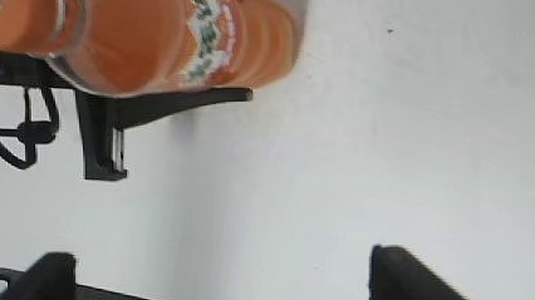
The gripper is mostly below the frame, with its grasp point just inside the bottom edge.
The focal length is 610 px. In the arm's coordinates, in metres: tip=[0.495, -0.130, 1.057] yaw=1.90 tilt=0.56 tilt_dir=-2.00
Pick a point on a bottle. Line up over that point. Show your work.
Bottle: at (123, 21)
Going straight down, the gripper lands at: (405, 186)
Error right in the image ~ -0.074 m
Error up in the image ~ 0.073 m
Image right, in the arm's axes = (cos(yaw), sin(yaw)) = (cos(1.90), sin(1.90)) = (-0.323, 0.946)
Image up, in the arm's axes = (-sin(yaw), cos(yaw)) = (-0.946, -0.323)
Move = error right * image right + error up * image up = -0.074 * (-0.323, 0.946) + 0.073 * (-0.946, -0.323) = (-0.045, -0.094) m
Goal = tip + move = (0.495, -0.130) + (-0.045, -0.094) = (0.450, -0.224) m
Distance to move = sqrt((-0.045)**2 + (-0.094)**2) = 0.104 m
Lined up to begin with (within 0.02 m)? 0.104 >= 0.02, so no
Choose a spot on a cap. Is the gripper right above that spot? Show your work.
Cap: at (20, 6)
Going straight down, the gripper lands at: (405, 186)
Error right in the image ~ -0.085 m
Error up in the image ~ 0.071 m
Image right, in the arm's axes = (cos(yaw), sin(yaw)) = (cos(1.90), sin(1.90)) = (-0.323, 0.946)
Image up, in the arm's axes = (-sin(yaw), cos(yaw)) = (-0.946, -0.323)
Move = error right * image right + error up * image up = -0.085 * (-0.323, 0.946) + 0.071 * (-0.946, -0.323) = (-0.040, -0.103) m
Goal = tip + move = (0.495, -0.130) + (-0.040, -0.103) = (0.455, -0.233) m
Distance to move = sqrt((-0.040)**2 + (-0.103)**2) = 0.110 m
Lined up (within 0.02 m)? 0.110 >= 0.02, so no
